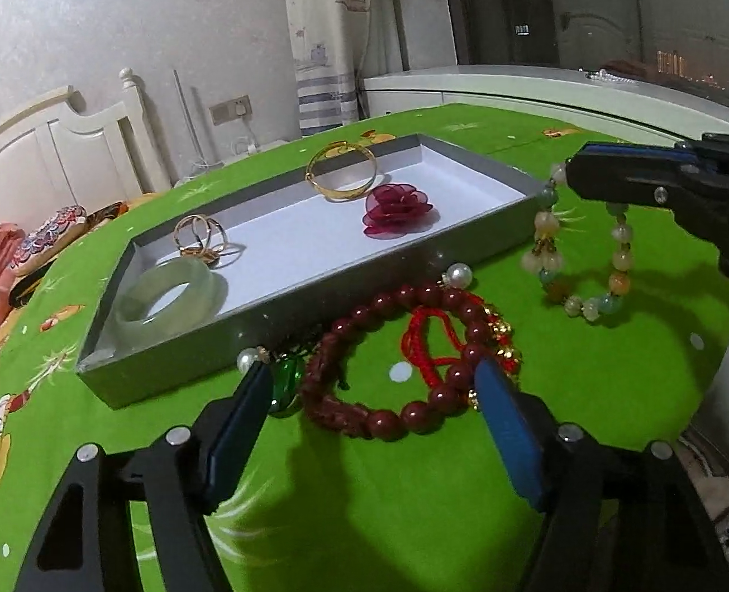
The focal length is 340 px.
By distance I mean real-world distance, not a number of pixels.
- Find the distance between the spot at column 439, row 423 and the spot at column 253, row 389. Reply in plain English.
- It comes to 6.8 cm.
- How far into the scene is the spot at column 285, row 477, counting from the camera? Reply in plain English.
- 11.3 cm or so.
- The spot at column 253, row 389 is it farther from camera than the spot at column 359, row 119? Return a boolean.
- False
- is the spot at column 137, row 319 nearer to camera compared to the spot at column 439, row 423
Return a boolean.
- False
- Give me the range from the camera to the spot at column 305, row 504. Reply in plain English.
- Around 10.4 cm.
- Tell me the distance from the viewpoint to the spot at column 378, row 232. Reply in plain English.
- 22.3 cm, roughly.
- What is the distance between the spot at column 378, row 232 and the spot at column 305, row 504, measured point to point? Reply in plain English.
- Estimated: 16.8 cm.
